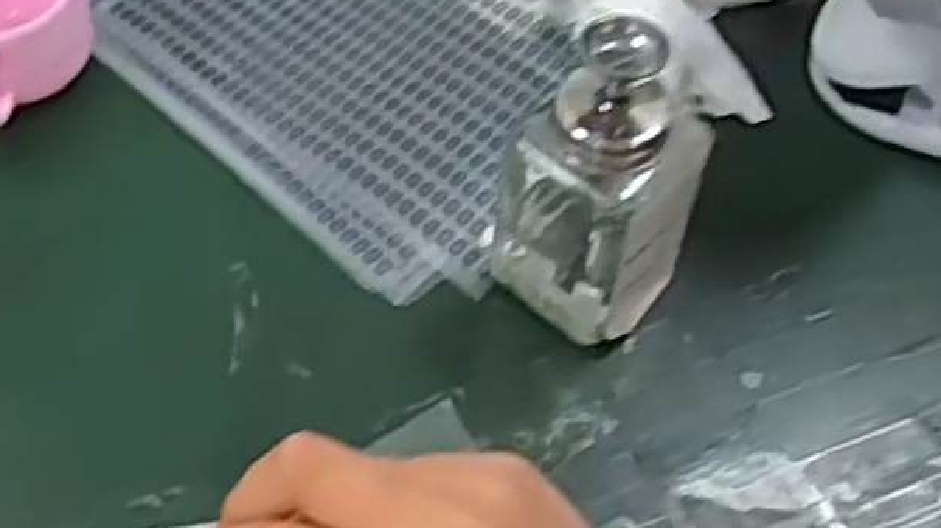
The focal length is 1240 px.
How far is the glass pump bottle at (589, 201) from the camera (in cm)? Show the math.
Endpoints: (650, 21), (556, 328)
True size ≈ 10.8 cm
Size in pixels = √((650 − 556)² + (328 − 21)²) = 321 px
Depth = focal length × true size ÷ size in pixels = 1240 × 10.8 ÷ 321 = 41.7 cm
